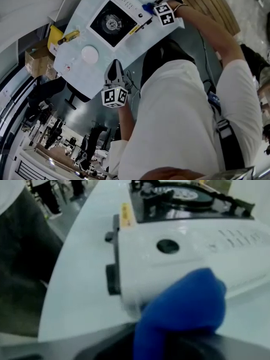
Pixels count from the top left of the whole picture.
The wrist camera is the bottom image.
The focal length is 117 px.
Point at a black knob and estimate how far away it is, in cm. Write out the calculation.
Location: (168, 245)
Endpoints: (157, 246), (179, 246)
Span in the image = 179 - 157 = 22 px
Physical span ≈ 2.1 cm
Depth = focal length * physical span / span in the image = 117 * 2.1 / 22 = 11.2 cm
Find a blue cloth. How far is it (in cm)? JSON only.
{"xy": [179, 303], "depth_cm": 7.9}
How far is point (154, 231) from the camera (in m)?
0.123
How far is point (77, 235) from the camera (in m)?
0.255
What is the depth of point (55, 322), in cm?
13.0
